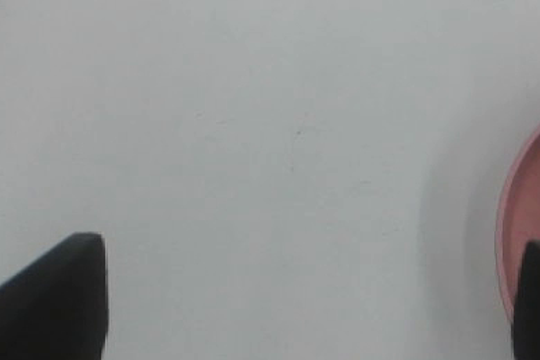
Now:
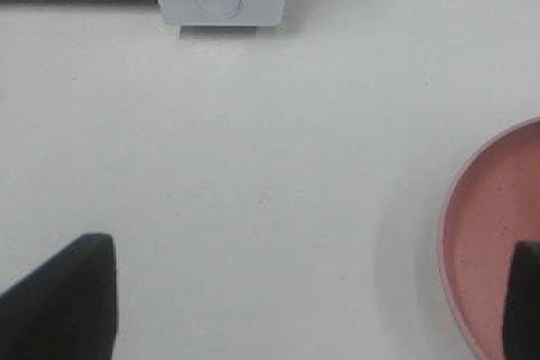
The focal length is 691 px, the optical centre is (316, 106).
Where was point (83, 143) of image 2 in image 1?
[104, 38]
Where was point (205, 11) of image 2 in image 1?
out of view
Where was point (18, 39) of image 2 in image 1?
out of view
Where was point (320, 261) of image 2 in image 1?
[360, 211]
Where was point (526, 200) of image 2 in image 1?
out of view
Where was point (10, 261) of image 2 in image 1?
[27, 175]
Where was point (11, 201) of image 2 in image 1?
[27, 103]
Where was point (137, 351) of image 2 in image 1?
[161, 293]
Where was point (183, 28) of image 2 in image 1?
out of view
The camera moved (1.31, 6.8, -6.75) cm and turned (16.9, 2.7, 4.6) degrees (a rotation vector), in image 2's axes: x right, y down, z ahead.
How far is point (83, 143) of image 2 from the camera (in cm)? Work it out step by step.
Same point in image 1: (104, 38)
Lens distortion: small
Corrected for the turn = (104, 38) rotated by (-16.9, -2.7, -4.6) degrees = (67, 264)
Parallax in y = 264 - 143 = 121 px
Pixels from centre = 264 - 106 = 158 px
Depth = (focal length × move down - pixels from centre × move ahead) / parallax = (691 × 6.8 - 158 × (-6.75)) / 121 = (4698.8 - (-1066.5)) / 121 = 5765.3 / 121 = 47.6 cm
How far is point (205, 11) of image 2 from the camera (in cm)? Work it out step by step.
Same point in image 1: out of view, so can't triangulate
Estimated depth ≈ 52.4 cm
